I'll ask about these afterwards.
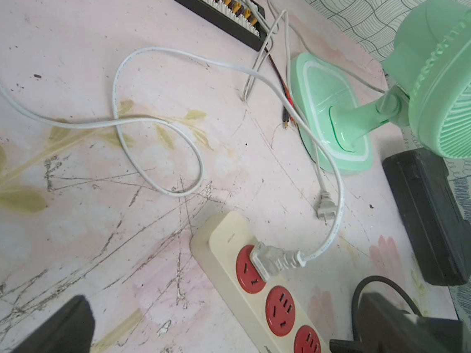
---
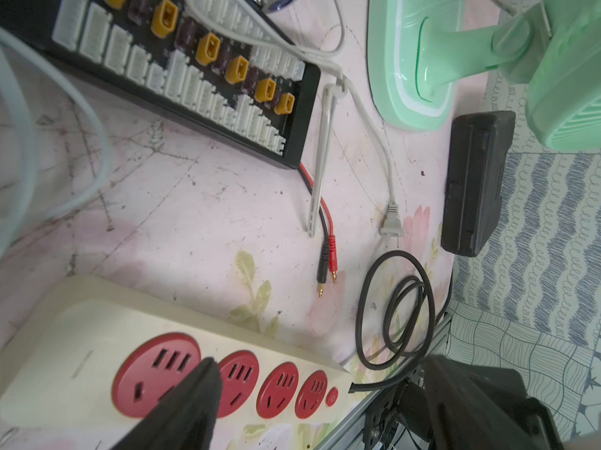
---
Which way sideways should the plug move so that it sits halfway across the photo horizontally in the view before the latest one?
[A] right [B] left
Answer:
B
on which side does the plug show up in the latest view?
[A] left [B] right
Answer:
B
